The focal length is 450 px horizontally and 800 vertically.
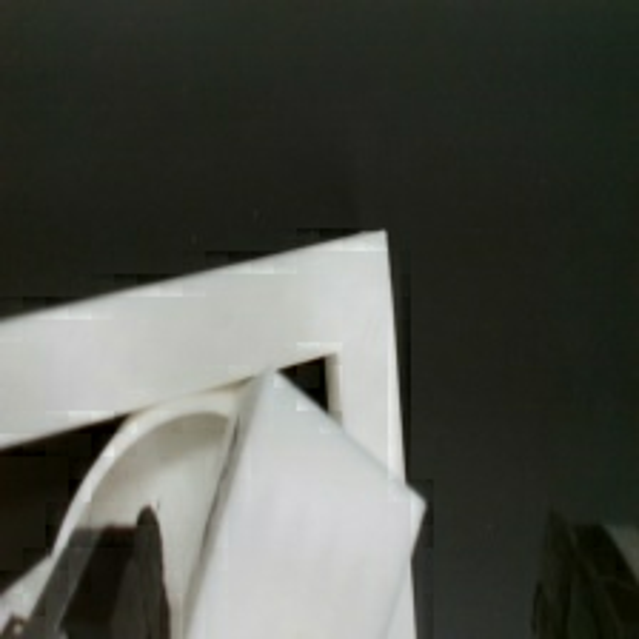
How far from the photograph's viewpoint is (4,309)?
160 millimetres

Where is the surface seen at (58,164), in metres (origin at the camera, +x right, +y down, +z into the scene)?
(-0.094, -0.030, 0.161)

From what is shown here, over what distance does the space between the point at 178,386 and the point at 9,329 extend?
49 mm

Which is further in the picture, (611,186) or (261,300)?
(611,186)

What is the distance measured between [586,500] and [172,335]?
7.15 inches

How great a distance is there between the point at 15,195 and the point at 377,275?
0.419 ft

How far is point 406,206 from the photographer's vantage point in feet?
0.600

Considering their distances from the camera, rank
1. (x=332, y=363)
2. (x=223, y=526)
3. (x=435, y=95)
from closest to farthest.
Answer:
(x=223, y=526), (x=332, y=363), (x=435, y=95)

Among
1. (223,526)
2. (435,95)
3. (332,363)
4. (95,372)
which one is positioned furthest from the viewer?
(435,95)

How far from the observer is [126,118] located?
164 millimetres

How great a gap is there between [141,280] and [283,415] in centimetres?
10.4

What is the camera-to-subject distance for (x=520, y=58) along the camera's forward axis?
0.189 metres

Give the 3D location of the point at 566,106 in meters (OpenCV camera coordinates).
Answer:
(0.103, -0.050, 0.193)

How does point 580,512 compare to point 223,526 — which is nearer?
point 223,526

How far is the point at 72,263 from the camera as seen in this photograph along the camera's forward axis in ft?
0.533

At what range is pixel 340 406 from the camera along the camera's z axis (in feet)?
0.505

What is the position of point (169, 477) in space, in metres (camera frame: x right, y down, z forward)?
(-0.055, 0.033, 0.162)

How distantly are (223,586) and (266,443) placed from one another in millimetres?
16

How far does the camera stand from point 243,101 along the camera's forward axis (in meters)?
0.170

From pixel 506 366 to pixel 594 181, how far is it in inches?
2.38

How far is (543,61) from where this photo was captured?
0.190 metres

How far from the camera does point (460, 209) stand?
0.614ft

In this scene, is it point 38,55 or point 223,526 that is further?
point 38,55
